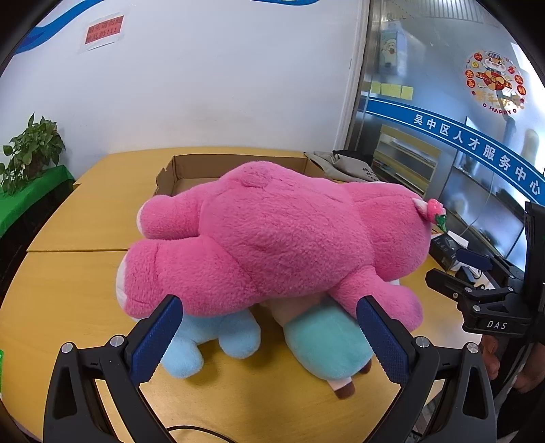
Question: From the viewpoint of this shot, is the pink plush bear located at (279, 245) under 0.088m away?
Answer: No

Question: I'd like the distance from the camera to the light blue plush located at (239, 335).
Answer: 0.194m

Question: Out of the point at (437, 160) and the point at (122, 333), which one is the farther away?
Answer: The point at (437, 160)

